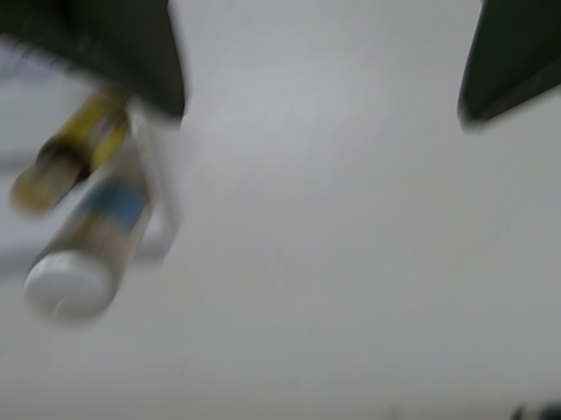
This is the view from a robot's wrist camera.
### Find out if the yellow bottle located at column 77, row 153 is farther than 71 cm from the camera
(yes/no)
no

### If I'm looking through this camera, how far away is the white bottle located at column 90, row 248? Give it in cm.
35.1 cm

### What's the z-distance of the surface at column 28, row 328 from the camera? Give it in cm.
56.7 cm

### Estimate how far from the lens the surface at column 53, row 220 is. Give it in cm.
49.6 cm

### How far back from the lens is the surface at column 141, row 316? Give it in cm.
55.8 cm

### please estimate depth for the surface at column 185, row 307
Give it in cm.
55.2 cm

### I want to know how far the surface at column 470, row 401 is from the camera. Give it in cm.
62.2 cm

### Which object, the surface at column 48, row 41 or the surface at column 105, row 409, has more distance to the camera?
the surface at column 105, row 409

